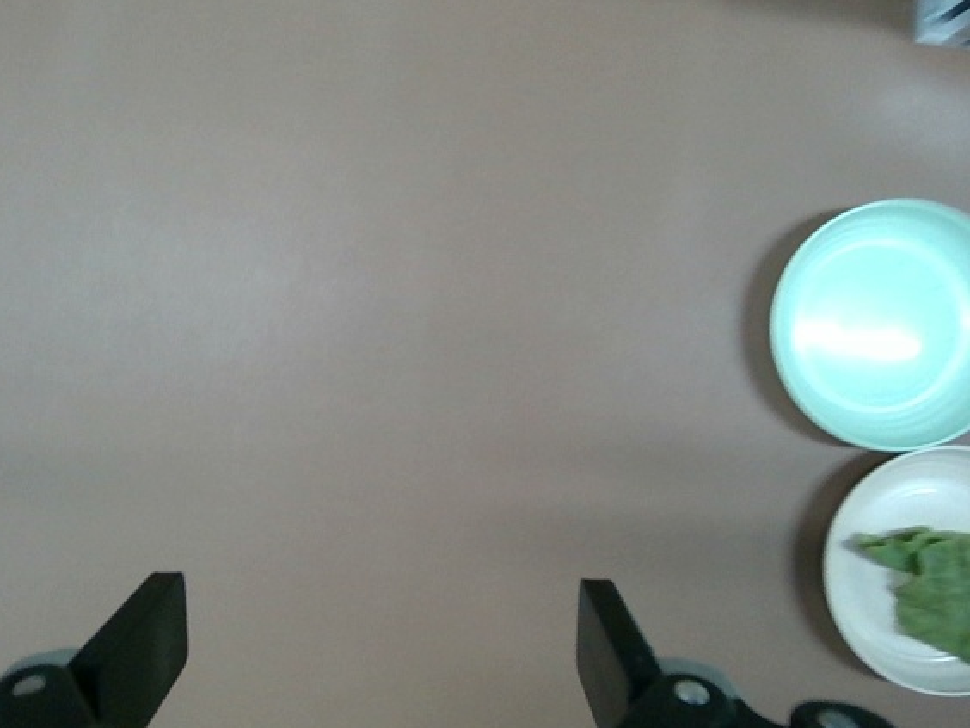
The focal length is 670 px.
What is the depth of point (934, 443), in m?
0.521
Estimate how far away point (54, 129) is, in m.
0.555
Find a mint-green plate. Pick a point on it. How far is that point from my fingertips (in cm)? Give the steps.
Where the fingertips would meet: pixel (383, 610), depth: about 16.4 cm
Mint-green plate: pixel (872, 295), depth: about 54.0 cm
Ahead = object depth - fingertip depth = 54.0 - 16.4 = 37.6 cm
Right of the fingertips: about 37.6 cm
Down from the fingertips: about -11.4 cm
Total distance = sqrt(ahead^2 + right^2 + down^2) = sqrt(37.6^2 + 37.6^2 + (-11.4)^2) = 54.4 cm
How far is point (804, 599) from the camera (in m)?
0.549
